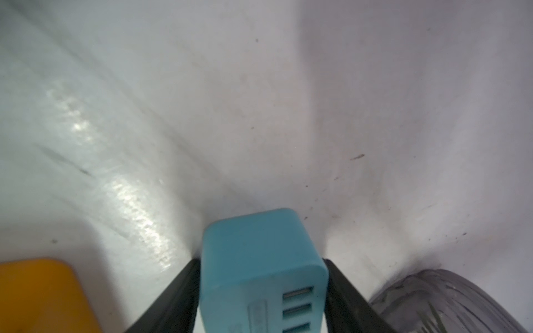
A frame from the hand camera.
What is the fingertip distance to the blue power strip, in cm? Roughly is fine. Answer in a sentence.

The distance separating the blue power strip from the fingertips is 3 cm.

